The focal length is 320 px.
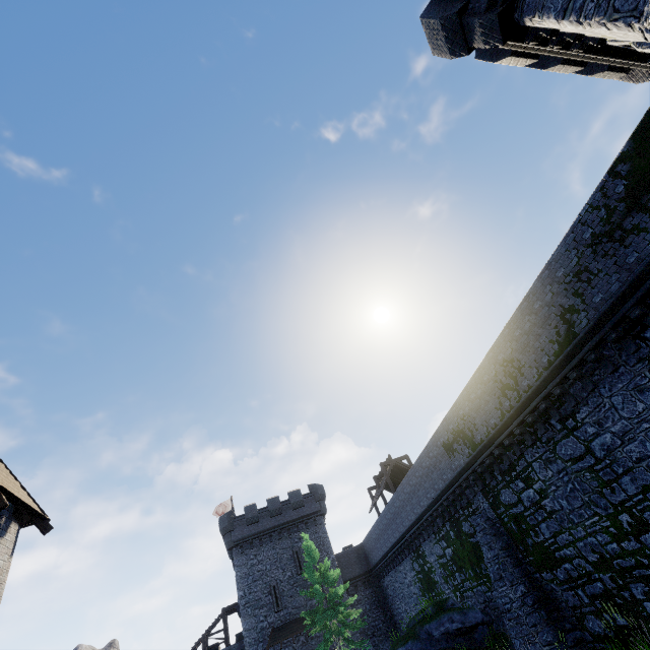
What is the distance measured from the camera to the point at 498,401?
15.1 meters

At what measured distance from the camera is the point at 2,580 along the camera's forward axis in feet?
32.4

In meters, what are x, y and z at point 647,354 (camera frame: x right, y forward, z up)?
(9.90, 9.98, -0.92)

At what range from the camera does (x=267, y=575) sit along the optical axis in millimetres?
32188

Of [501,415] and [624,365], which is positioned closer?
[624,365]

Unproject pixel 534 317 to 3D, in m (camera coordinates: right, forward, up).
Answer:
(8.23, 12.75, 0.30)

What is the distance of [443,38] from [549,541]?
20228 millimetres

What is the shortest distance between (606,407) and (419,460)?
43.4 ft

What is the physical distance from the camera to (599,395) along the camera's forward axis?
11.4 m

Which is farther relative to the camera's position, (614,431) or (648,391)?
(614,431)

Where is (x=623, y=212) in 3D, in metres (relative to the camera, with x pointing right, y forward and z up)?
(8.81, 9.60, 3.32)

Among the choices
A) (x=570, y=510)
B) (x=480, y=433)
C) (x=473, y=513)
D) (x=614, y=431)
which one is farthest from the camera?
(x=473, y=513)

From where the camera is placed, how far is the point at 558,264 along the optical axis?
11.6 metres

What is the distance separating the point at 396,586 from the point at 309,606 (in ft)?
27.9

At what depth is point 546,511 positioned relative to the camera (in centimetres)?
1413

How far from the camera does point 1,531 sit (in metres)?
10.2

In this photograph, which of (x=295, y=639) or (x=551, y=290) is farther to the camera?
(x=295, y=639)

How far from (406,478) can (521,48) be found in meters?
24.8

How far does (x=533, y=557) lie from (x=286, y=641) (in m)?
25.7

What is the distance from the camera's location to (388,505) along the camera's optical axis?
93.0 feet

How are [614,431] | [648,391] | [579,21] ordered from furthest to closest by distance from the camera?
[614,431]
[648,391]
[579,21]

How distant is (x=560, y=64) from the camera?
39.7 ft

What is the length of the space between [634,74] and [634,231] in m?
10.7
